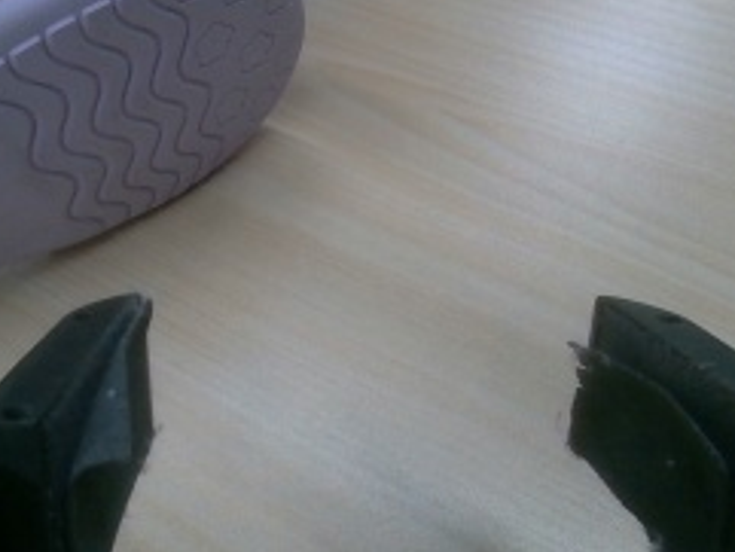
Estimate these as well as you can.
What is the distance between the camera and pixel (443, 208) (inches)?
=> 7.1 in
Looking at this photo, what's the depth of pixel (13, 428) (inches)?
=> 2.4 in
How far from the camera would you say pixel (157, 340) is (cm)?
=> 15.3 cm
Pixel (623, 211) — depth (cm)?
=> 18.0 cm
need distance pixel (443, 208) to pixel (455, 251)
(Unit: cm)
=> 1.5 cm
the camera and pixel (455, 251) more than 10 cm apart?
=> Yes
